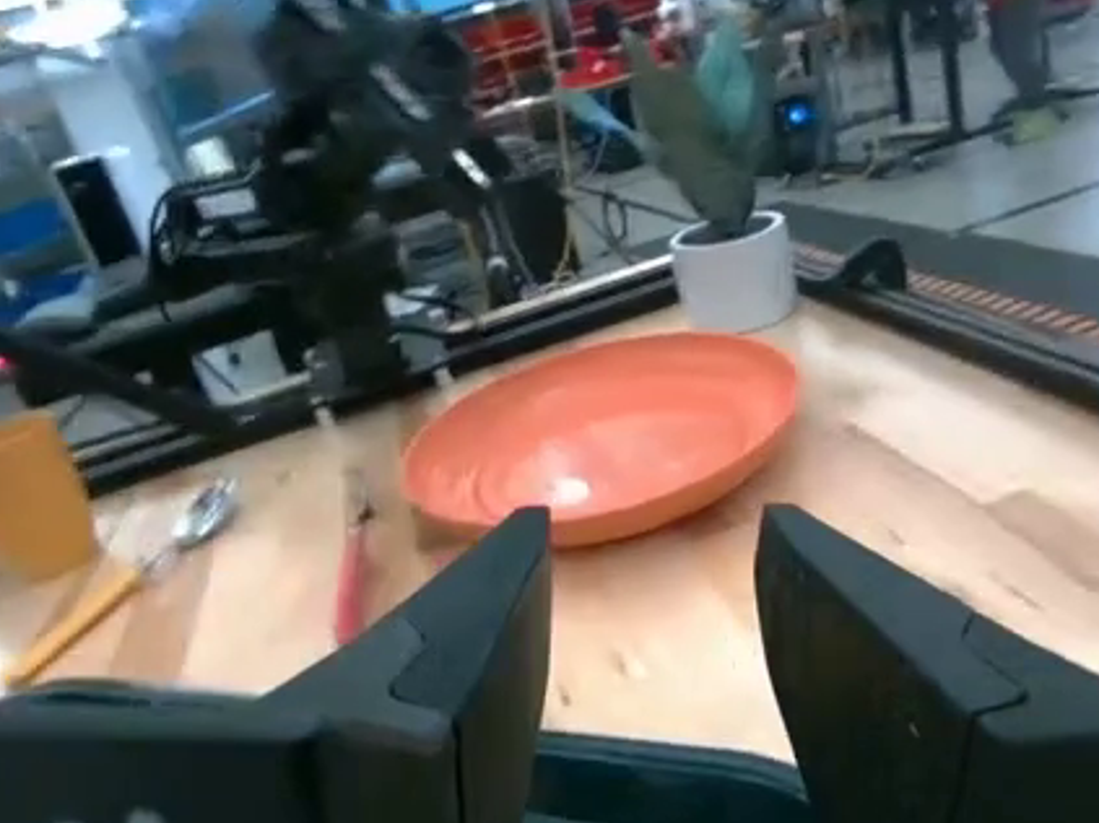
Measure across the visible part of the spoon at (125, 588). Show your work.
Real size ≈ 18.6 cm
Endpoints: (16, 686), (235, 490)
Size in the image = √((235 − 16)² + (686 − 490)²) = 294 px
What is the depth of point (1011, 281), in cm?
299.4
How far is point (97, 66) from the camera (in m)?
3.685
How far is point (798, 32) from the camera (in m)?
4.316
